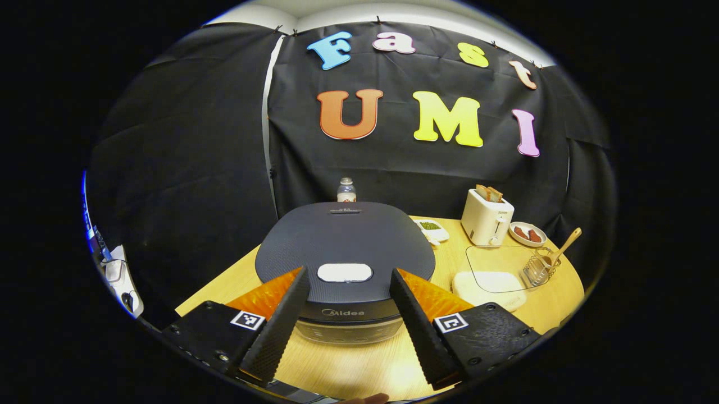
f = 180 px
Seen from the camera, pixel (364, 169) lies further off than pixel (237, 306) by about 0.684 metres.
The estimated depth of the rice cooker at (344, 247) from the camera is 0.194 metres.
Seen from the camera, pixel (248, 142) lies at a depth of 0.679 metres.
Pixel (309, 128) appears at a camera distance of 0.737 metres.
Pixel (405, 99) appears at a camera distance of 0.630 metres.
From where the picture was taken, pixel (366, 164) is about 0.750 metres away.
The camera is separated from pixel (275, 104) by 0.711 metres.
